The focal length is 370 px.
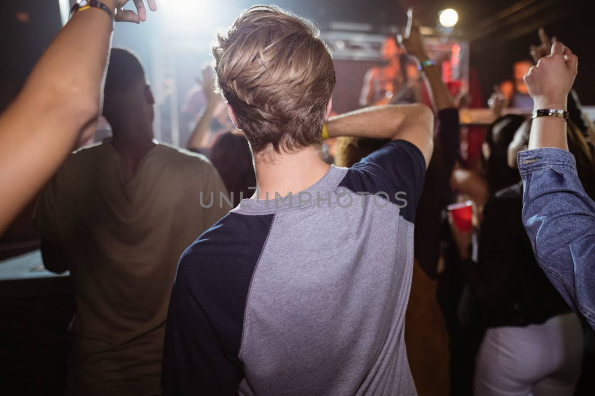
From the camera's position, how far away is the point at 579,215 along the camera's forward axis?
73cm

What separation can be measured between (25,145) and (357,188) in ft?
2.10

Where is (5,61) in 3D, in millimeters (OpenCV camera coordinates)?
(-2113, -993, 2669)

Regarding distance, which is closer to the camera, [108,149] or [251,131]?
[251,131]

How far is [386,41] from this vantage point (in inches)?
292

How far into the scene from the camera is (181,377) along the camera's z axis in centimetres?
79

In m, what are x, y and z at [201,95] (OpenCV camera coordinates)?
(-1.79, -1.92, 6.87)

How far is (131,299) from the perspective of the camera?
143cm

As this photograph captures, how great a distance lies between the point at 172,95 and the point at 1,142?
6515mm

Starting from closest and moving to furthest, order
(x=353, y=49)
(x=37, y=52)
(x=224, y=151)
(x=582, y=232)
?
(x=582, y=232)
(x=224, y=151)
(x=37, y=52)
(x=353, y=49)

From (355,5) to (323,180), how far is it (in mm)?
7455

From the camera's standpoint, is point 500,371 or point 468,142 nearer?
point 500,371

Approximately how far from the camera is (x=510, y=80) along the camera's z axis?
8.04 meters

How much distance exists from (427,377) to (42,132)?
5.23 feet

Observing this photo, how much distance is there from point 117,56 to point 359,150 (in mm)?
1041

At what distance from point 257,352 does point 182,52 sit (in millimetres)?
8536

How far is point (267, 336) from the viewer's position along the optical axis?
2.56 ft

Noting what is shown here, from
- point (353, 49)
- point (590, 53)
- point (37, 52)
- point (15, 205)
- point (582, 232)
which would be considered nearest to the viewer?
point (15, 205)

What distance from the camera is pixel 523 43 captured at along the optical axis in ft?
25.2

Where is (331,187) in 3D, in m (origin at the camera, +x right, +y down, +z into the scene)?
(0.08, -0.03, 0.85)

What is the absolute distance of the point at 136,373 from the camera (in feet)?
4.64

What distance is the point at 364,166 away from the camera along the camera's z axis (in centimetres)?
98

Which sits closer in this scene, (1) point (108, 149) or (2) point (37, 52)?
(1) point (108, 149)
